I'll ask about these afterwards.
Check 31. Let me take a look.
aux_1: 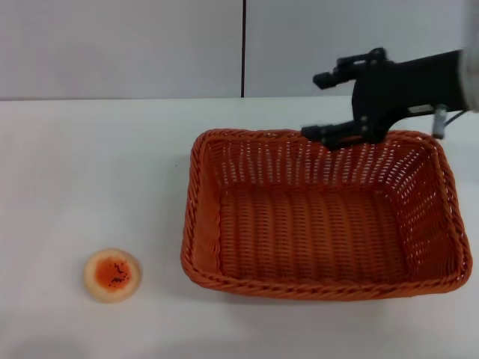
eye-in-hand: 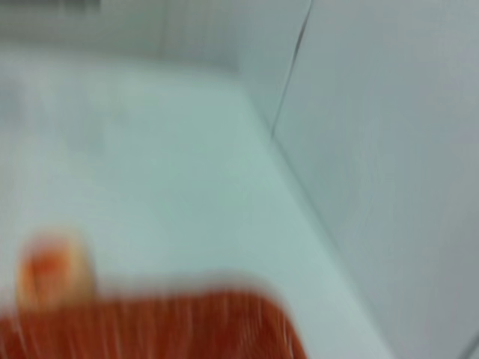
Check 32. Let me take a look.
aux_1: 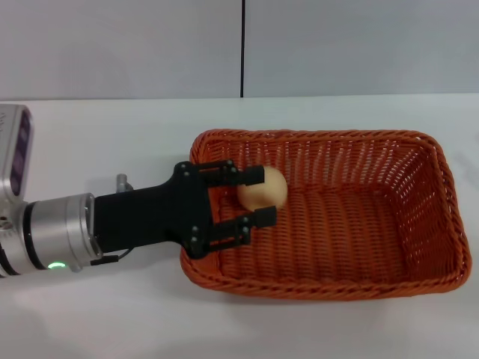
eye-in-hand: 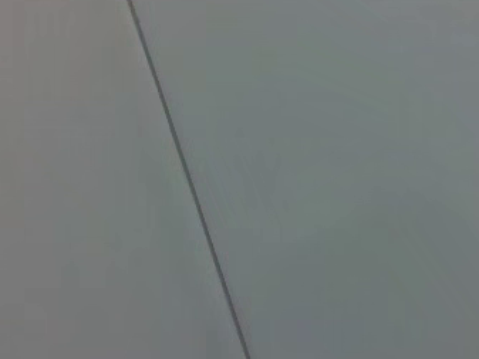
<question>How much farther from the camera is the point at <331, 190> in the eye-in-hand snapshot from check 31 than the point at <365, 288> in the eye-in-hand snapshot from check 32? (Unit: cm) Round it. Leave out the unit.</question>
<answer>13</answer>
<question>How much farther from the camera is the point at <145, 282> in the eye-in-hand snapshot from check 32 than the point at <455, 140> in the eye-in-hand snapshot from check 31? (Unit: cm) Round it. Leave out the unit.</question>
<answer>13</answer>
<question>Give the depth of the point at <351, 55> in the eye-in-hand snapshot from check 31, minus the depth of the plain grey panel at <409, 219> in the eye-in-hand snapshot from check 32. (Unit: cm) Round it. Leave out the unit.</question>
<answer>11</answer>
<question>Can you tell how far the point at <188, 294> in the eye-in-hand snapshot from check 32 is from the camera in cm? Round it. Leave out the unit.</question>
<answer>49</answer>
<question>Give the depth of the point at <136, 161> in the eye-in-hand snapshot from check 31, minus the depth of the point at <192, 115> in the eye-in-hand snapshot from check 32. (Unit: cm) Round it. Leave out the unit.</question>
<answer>9</answer>
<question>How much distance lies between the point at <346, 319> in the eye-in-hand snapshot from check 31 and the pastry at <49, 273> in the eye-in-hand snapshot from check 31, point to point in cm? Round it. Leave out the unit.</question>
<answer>29</answer>
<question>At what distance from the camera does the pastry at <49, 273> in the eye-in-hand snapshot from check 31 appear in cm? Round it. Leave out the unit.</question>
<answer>38</answer>
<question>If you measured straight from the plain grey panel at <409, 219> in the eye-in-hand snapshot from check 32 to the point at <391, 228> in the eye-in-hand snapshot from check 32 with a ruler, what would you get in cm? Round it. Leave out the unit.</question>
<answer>1</answer>
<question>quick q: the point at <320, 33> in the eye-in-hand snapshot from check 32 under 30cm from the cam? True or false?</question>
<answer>False</answer>
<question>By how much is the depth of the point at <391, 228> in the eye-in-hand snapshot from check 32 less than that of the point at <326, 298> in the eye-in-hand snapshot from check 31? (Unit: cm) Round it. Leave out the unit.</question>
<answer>7</answer>
